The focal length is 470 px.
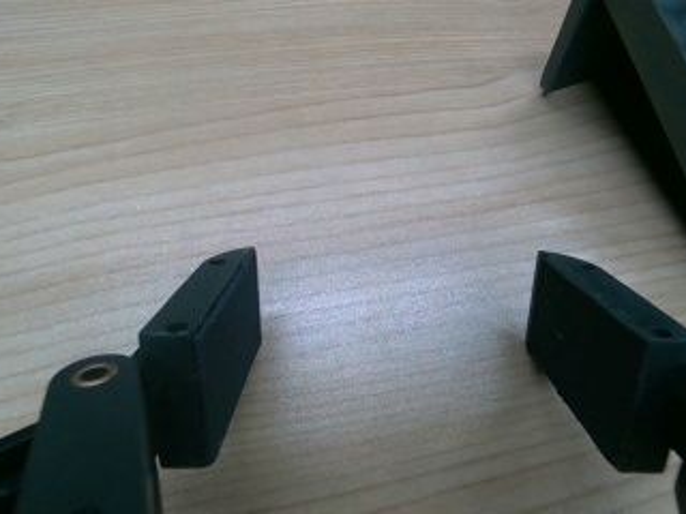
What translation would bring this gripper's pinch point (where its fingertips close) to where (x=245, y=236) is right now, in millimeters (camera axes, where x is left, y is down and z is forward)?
(37, -13, 10)

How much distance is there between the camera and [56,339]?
0.11 meters

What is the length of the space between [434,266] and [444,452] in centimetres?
4.4

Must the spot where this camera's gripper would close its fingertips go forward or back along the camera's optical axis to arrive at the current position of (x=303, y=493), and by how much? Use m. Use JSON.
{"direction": "back", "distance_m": 0.020}

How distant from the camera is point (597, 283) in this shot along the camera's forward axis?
77mm

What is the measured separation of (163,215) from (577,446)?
0.11 meters

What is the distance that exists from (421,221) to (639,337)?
68mm

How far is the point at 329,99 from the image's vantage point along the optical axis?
148 millimetres

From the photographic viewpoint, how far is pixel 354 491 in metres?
0.09

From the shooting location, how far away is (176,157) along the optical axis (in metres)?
0.14

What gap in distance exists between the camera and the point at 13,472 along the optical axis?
0.06 m

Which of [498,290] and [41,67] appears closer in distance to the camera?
[498,290]

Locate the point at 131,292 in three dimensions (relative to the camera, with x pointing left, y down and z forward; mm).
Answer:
(52, 9, 115)

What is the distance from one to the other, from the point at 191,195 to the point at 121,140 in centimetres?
3.2

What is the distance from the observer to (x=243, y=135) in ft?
0.46

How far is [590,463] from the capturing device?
9.5 centimetres

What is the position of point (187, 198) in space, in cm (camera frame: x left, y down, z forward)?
(4.3, -1.6, 12.9)

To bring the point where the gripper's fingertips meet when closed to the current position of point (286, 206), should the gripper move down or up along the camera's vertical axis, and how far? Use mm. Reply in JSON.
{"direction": "up", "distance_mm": 21}

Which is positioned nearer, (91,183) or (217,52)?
(91,183)

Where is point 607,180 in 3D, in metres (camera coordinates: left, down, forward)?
(-0.076, -0.022, 0.131)

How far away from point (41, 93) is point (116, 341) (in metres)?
0.09

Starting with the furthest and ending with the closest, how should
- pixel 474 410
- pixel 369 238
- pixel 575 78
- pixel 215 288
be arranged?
1. pixel 575 78
2. pixel 369 238
3. pixel 474 410
4. pixel 215 288

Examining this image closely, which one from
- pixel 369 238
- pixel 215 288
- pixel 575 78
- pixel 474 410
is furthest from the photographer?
pixel 575 78

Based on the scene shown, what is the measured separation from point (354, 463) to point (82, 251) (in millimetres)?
86

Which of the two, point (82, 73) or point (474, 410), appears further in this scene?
point (82, 73)

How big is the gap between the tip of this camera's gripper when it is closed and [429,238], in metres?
0.02

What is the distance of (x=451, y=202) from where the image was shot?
12.8 centimetres
